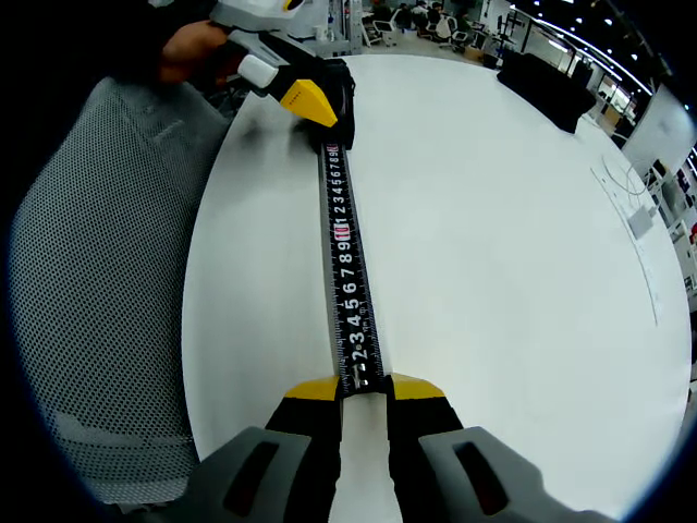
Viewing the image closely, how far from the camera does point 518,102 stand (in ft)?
0.954

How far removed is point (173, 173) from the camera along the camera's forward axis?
6.94 inches

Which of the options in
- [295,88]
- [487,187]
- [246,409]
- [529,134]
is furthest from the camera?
[529,134]

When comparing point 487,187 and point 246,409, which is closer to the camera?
point 246,409

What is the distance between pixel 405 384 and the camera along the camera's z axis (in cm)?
9.1

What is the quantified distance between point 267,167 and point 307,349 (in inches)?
6.77

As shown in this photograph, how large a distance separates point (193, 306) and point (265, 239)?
79mm

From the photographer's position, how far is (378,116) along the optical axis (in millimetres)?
231

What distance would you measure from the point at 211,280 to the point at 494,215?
0.235m

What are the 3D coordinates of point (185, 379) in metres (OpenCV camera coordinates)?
(-0.125, 0.082, 0.120)

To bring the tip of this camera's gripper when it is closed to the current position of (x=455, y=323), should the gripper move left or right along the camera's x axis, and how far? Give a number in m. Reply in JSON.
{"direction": "right", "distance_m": 0.058}

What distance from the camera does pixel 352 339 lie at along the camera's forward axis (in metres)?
0.123

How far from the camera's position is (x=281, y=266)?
0.154m

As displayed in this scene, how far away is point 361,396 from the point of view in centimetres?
11.8

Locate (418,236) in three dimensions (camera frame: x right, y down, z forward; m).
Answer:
(0.044, -0.022, 0.160)

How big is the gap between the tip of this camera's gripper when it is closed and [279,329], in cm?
5.9

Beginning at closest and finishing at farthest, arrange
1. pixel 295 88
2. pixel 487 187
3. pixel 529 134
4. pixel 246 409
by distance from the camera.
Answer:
pixel 246 409 < pixel 295 88 < pixel 487 187 < pixel 529 134

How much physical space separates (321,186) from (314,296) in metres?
0.090

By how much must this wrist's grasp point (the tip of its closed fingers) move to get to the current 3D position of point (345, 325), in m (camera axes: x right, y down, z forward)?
(-0.010, -0.029, 0.001)

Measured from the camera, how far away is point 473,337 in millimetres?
130

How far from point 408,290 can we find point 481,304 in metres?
0.052

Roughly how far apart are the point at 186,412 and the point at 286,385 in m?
0.096

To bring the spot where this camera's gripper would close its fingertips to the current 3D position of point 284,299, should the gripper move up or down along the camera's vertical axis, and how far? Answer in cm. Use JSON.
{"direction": "up", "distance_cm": 4.1}

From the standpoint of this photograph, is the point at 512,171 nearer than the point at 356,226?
No

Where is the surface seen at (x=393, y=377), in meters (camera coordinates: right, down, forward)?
(0.017, 0.052, 0.101)

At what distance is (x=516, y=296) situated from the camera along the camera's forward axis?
0.139 metres

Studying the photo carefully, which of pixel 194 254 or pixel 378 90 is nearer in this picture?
pixel 194 254
